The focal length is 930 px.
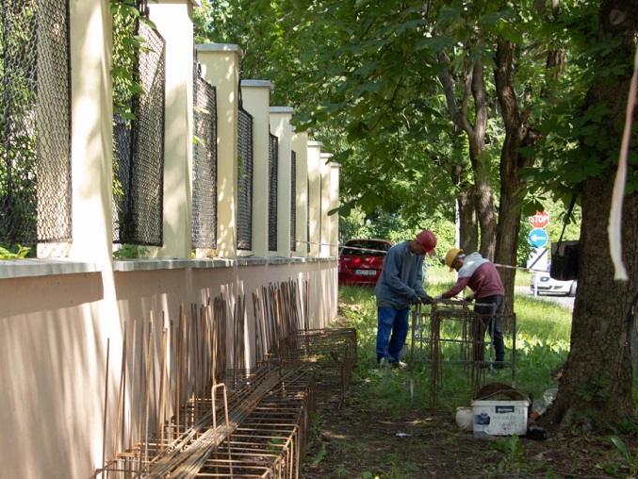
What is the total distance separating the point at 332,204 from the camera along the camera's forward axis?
22.7 metres

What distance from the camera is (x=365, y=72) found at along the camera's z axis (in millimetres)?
7919

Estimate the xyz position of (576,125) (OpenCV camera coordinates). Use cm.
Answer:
(223, -99, 810)

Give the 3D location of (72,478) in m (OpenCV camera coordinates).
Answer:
(-1.32, 1.27, 4.97)

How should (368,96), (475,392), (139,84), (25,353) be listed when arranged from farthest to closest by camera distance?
(475,392) → (368,96) → (139,84) → (25,353)

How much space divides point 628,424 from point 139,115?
4.99 meters

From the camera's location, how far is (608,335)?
8.20 m

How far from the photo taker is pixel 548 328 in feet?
61.7

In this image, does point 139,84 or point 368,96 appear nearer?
point 139,84

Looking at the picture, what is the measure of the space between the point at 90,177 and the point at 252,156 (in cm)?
686

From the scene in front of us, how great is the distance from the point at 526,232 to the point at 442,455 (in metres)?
42.2

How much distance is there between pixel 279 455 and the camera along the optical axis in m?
5.43

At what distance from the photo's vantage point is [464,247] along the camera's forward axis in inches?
833

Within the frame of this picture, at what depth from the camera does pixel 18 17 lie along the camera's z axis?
4.66 metres

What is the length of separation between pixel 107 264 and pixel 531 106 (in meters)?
11.1

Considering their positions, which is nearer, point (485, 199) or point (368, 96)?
point (368, 96)

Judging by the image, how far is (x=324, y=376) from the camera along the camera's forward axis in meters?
10.8

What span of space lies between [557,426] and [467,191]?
1414cm

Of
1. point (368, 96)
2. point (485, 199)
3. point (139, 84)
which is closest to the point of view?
point (139, 84)

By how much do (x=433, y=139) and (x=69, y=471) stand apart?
15.1ft

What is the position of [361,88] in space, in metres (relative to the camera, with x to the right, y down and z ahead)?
(0.35, -1.26, 7.76)

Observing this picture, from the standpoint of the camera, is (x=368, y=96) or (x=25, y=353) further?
(x=368, y=96)

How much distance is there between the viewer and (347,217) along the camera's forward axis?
29.5 feet
